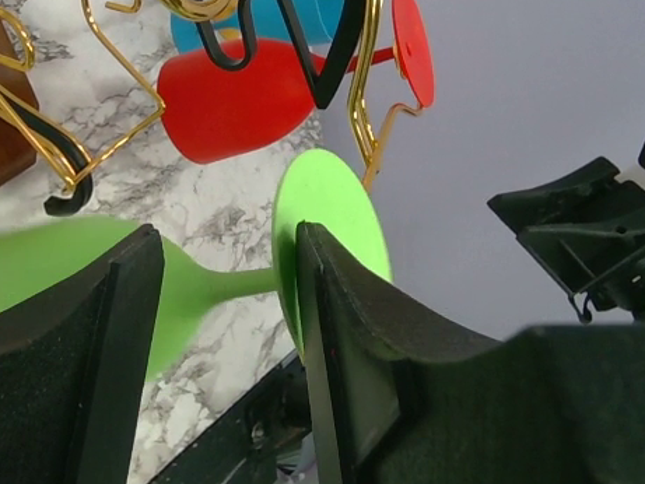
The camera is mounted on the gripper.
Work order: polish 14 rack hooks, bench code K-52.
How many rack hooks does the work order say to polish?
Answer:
The work order says to polish 14 rack hooks.
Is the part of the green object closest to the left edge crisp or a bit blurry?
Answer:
It looks a bit blurry, with soft edges.
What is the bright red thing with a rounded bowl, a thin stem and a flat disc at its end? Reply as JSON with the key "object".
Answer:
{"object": "wine glass"}
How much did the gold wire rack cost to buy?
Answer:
The photo can't tell us what the rack cost.
